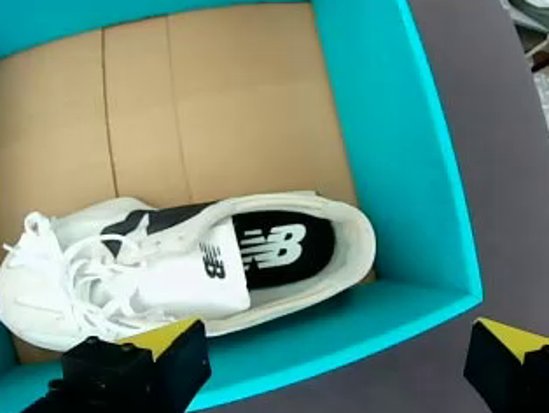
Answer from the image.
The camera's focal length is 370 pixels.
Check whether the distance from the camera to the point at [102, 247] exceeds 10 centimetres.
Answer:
Yes.
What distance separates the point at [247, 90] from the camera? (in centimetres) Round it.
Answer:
Roughly 32 centimetres.
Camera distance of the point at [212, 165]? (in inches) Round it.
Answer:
Depth: 12 inches.
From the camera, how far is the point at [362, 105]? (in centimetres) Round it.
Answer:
The depth is 28 centimetres.
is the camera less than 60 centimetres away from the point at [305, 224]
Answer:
Yes.
